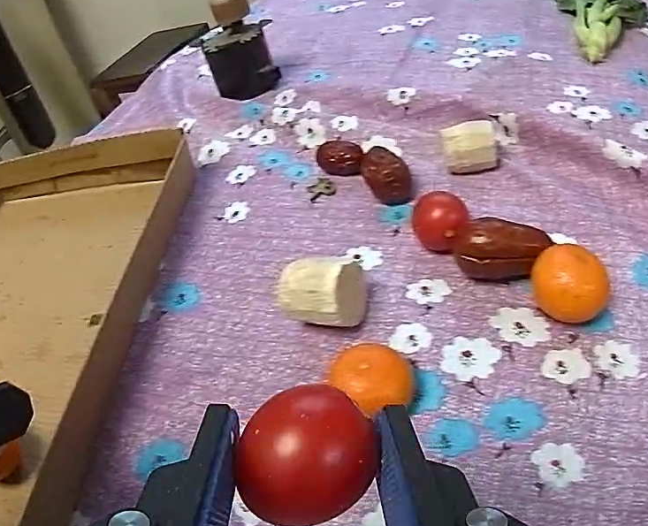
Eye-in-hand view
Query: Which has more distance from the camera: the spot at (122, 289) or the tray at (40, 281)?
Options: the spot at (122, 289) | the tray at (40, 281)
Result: the tray at (40, 281)
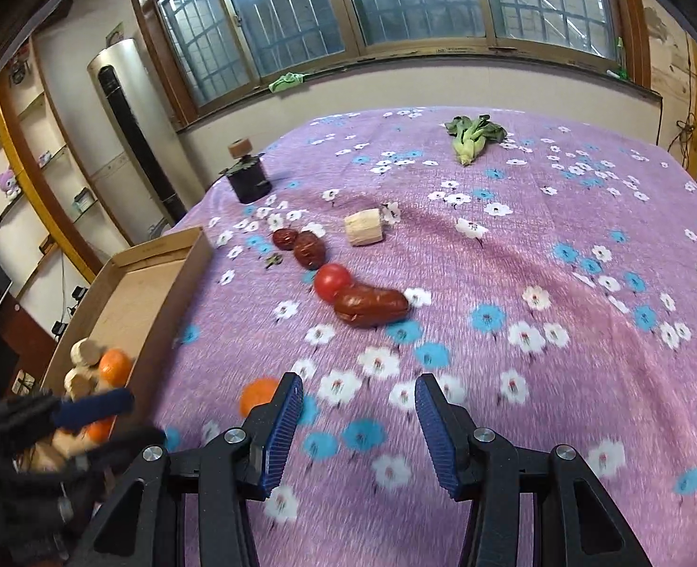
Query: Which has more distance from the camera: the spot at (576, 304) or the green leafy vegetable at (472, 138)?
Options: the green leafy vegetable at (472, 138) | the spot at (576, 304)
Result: the green leafy vegetable at (472, 138)
